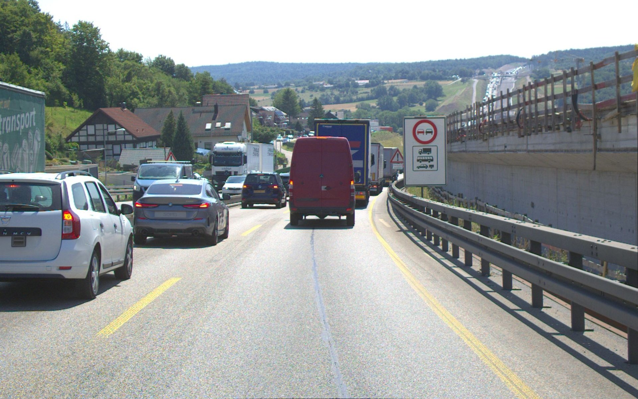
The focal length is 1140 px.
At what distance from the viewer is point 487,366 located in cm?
924

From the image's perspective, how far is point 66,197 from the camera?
41.5 feet

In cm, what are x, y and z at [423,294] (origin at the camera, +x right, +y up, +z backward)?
(137, -126, -1462)

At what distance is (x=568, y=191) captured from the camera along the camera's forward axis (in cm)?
3911

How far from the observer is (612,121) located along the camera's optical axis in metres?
27.8

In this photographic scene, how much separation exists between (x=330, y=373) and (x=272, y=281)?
24.1 feet

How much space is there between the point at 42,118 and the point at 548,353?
2686 cm

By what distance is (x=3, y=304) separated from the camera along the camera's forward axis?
518 inches

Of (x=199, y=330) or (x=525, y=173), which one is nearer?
(x=199, y=330)

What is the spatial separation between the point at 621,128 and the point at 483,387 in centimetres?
2042

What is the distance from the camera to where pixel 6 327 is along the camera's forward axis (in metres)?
11.3

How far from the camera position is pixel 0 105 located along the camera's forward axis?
30.4m

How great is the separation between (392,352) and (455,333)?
1.55 meters

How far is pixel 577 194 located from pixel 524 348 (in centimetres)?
2817

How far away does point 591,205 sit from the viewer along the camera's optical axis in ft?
116

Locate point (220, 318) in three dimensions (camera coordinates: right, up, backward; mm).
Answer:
(-1017, -1288, -11971)

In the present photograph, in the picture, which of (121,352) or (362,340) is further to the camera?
(362,340)

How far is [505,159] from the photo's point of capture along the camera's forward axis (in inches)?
2039

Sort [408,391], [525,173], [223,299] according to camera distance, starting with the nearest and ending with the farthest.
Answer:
[408,391], [223,299], [525,173]

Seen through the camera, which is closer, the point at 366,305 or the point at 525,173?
the point at 366,305

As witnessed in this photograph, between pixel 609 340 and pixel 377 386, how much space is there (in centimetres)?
348

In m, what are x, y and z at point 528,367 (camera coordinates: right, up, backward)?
(1.72, -1.38, -9.23)

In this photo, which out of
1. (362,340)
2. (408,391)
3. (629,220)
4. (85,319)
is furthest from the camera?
(629,220)
